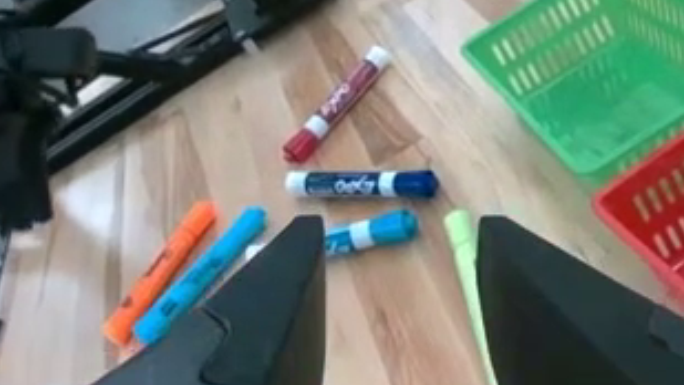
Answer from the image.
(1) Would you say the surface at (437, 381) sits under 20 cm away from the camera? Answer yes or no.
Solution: no
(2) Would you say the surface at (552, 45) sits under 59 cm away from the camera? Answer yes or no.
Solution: yes
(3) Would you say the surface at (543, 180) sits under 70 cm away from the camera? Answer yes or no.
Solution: yes
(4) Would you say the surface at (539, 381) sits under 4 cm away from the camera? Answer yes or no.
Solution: no
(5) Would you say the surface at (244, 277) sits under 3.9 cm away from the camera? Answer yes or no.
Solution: no
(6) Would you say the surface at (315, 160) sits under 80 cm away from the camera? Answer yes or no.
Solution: yes
